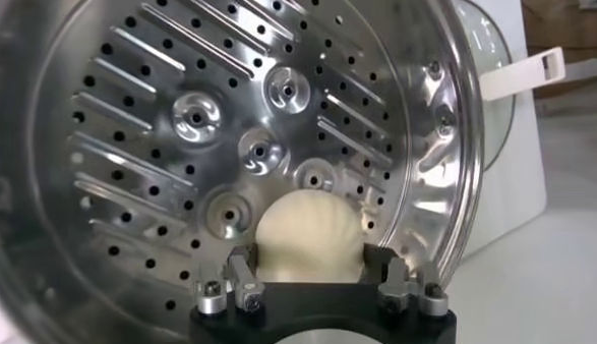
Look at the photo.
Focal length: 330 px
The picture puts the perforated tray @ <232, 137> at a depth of 0.238 meters.
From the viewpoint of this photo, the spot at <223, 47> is 0.233 meters away.
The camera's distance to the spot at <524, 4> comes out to 1.623 meters.
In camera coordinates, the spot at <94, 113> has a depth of 0.202 meters.
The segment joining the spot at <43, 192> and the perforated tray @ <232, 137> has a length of 0.116 meters.
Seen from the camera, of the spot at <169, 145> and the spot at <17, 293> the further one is the spot at <169, 145>.
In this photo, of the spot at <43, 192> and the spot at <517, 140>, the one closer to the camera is the spot at <43, 192>.
